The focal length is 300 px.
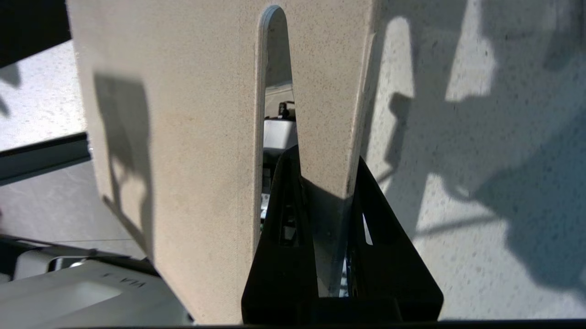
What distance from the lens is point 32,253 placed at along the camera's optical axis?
38.0cm

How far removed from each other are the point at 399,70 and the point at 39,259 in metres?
0.480

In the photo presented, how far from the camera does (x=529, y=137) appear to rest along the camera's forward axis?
231mm

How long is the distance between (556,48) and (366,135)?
0.152m

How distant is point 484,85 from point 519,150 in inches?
2.30

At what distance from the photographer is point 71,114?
350 mm

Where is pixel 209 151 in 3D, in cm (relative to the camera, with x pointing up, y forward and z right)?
(0.8, 15.8, -4.5)

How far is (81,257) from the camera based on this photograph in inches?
15.05

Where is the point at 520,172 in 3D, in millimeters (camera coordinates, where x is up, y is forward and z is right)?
(-6, 227, 176)

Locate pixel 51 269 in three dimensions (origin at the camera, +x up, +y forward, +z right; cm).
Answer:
(-13.1, 36.7, -30.5)

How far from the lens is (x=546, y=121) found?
0.749ft

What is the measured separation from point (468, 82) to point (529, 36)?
4.9 cm

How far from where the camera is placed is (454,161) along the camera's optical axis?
0.252 metres

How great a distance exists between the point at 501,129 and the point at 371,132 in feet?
0.338

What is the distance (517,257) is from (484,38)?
171 mm

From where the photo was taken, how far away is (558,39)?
21.5cm

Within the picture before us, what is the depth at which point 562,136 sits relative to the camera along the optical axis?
22.2 cm

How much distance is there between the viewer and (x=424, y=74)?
24.9 centimetres
